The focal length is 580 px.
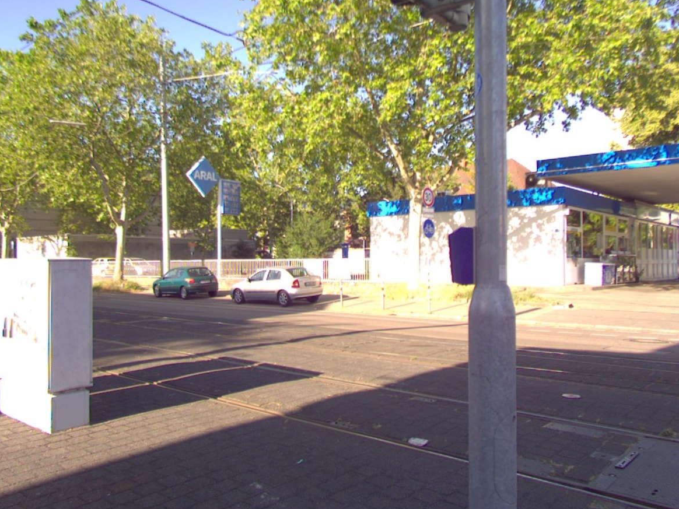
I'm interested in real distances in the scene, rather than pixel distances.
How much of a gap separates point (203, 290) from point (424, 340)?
1722cm

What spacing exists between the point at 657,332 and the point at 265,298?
43.6ft

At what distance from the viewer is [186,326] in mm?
12714

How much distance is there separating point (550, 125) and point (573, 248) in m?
5.30

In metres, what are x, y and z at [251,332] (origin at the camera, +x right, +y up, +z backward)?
(-1.76, -1.52, -11.65)

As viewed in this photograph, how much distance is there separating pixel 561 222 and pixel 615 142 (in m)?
34.8

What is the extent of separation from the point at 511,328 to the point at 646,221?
2277 cm

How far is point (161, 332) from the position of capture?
11.9 meters

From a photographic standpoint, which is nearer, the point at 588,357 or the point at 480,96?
the point at 480,96

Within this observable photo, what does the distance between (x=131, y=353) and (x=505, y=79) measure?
27.1 ft

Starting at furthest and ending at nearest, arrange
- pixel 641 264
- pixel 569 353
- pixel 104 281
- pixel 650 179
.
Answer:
pixel 104 281 → pixel 641 264 → pixel 650 179 → pixel 569 353

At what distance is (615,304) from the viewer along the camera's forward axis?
17.9 metres

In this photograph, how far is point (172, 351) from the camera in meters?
9.17

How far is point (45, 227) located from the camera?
67.6 meters

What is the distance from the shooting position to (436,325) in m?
14.0

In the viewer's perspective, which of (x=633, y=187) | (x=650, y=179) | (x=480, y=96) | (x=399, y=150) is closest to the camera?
(x=480, y=96)

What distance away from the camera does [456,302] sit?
1973 centimetres

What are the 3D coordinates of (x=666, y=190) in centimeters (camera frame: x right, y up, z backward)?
(1574, 299, -2808)

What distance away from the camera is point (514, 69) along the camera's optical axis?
6.31 feet

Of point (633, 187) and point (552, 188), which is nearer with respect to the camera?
point (552, 188)

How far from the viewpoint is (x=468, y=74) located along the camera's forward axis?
186 centimetres

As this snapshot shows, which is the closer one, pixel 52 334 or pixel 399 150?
pixel 52 334

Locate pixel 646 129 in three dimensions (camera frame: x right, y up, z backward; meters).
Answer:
(25.68, 10.15, -48.85)
